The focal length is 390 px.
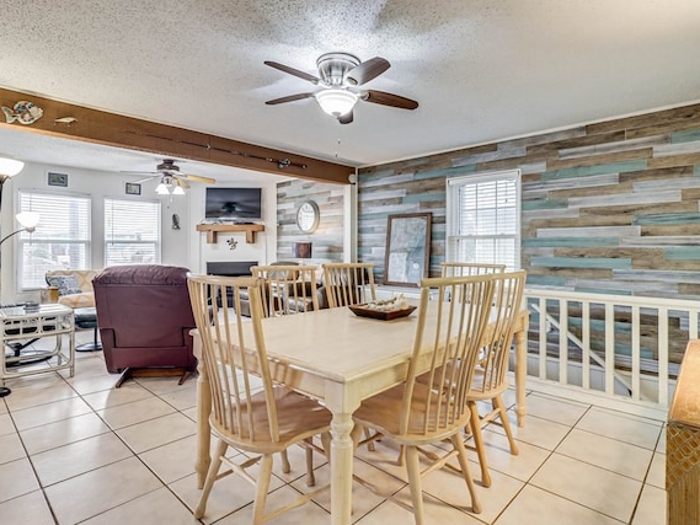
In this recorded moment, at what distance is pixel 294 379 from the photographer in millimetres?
1480

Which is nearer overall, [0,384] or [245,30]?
[245,30]

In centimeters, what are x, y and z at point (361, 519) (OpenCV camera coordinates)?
(5, 114, 172)

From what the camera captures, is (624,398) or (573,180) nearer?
(624,398)

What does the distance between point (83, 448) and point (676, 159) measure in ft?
16.2

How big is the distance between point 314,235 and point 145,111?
3.67m

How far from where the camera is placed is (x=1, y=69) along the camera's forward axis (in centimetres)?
272

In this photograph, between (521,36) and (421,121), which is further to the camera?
(421,121)

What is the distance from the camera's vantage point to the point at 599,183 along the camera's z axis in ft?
12.3

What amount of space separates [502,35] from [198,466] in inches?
112

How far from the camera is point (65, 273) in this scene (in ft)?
18.2

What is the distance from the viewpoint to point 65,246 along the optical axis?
6.18 meters

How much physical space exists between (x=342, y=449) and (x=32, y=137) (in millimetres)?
5302

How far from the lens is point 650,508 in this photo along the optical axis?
181cm

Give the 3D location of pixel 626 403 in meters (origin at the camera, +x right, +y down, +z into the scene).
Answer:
(2.08, 1.06, 2.92)

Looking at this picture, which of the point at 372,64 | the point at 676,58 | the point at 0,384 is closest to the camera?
the point at 372,64

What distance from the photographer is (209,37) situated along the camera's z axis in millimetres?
2289

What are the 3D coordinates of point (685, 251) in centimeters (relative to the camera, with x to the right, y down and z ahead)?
(287, -9, 332)

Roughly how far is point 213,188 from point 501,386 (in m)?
6.70

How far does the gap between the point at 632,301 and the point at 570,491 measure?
1674 mm

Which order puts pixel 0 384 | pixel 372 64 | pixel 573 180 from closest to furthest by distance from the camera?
pixel 372 64 → pixel 0 384 → pixel 573 180

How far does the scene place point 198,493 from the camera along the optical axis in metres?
1.88

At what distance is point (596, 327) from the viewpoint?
148 inches
